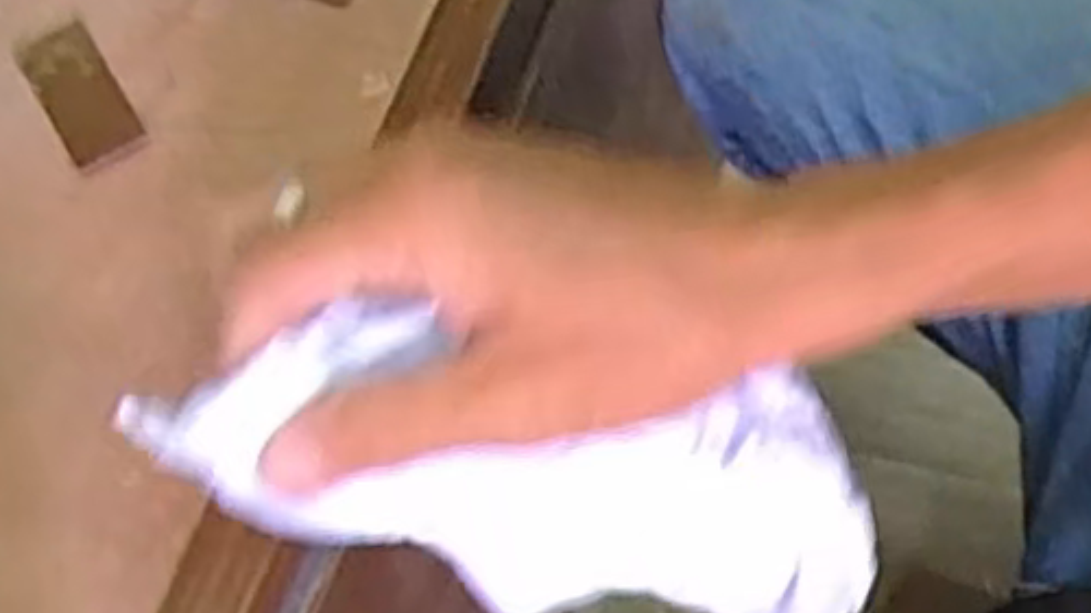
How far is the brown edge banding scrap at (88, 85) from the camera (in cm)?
41.8
